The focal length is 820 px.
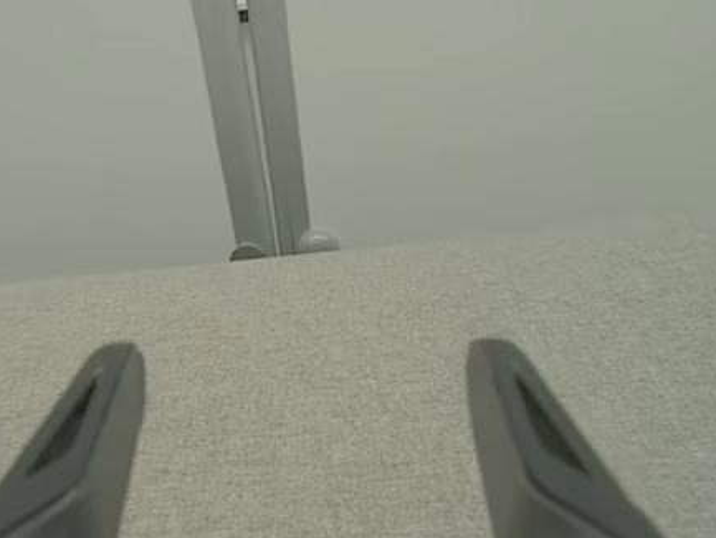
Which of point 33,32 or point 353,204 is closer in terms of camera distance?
point 33,32

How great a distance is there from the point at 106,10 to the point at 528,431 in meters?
0.665

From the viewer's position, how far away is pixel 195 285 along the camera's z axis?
17.35 inches

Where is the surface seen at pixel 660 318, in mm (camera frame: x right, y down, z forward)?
(134, 23, 377)

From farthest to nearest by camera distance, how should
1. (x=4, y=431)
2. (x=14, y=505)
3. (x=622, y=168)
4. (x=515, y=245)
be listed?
(x=622, y=168) → (x=515, y=245) → (x=4, y=431) → (x=14, y=505)

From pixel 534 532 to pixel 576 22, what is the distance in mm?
675

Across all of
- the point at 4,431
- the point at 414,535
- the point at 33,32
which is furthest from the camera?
the point at 33,32

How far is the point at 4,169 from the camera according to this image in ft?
2.392

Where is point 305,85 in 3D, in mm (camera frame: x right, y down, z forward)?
(-47, -160, 715)

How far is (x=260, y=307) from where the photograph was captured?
40.9 centimetres

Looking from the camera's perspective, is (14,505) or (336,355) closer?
(14,505)

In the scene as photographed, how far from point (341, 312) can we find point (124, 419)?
0.986ft

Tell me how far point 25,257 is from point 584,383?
60.7cm

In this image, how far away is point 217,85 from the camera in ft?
2.316

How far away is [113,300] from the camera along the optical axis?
432 mm

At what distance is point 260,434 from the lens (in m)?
0.312

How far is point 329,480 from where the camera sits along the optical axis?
28.8cm

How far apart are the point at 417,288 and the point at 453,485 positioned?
5.76 inches

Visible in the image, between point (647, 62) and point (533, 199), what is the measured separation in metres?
0.147

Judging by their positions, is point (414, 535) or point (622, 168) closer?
point (414, 535)

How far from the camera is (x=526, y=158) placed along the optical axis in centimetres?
75.2

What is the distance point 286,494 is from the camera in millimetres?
283

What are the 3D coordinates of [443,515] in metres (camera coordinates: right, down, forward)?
(0.028, 0.082, 0.272)
